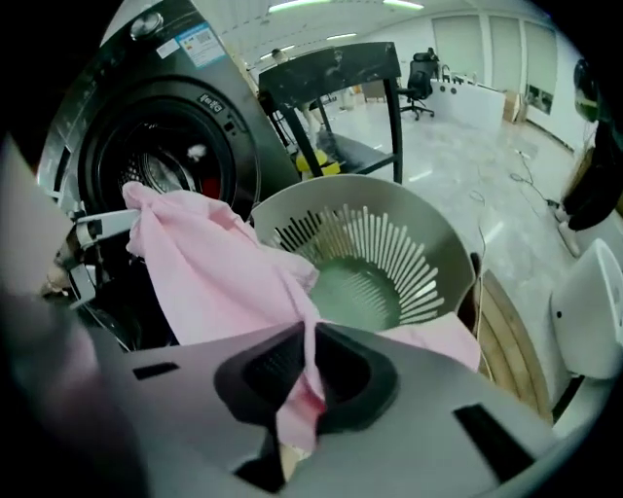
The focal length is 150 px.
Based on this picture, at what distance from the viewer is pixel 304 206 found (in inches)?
11.40

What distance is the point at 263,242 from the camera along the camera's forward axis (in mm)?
311

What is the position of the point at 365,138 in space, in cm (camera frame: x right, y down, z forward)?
(65.0, -143.0, 153.7)

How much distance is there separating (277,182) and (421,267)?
0.384 metres

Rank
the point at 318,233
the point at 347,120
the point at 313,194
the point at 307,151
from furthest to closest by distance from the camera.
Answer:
the point at 347,120
the point at 307,151
the point at 318,233
the point at 313,194

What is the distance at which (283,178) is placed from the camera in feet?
1.229

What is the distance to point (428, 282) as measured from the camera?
18.2 centimetres

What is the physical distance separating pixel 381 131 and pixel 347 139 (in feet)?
4.123

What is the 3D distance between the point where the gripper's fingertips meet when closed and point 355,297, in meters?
0.331

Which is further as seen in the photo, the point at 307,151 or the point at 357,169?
the point at 357,169

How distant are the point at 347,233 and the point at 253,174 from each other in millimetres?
276

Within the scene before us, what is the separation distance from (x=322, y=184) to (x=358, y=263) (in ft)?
0.847

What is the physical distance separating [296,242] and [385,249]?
0.206m

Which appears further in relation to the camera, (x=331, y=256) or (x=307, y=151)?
(x=307, y=151)

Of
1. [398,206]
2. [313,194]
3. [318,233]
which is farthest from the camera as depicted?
[318,233]

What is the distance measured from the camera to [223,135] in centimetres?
23.9

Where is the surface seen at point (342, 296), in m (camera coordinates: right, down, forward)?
(0.082, 0.134, 0.418)

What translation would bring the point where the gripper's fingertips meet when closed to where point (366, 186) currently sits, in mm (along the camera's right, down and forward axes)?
(89, -156, 107)

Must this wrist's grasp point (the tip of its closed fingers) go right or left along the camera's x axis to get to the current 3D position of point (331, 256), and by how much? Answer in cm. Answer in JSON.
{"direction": "right", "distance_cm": 5.7}

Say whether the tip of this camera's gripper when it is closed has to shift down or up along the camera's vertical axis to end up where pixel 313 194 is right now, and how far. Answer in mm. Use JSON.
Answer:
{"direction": "up", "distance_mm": 161}

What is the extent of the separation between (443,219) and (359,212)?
0.154 m

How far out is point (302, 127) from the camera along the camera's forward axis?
0.417m

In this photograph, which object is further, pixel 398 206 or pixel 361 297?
pixel 361 297

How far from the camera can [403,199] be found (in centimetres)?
17.7

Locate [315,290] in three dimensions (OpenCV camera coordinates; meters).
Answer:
(0.005, 0.125, 0.456)

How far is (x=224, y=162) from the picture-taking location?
0.282 metres

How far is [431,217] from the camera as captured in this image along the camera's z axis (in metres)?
0.149
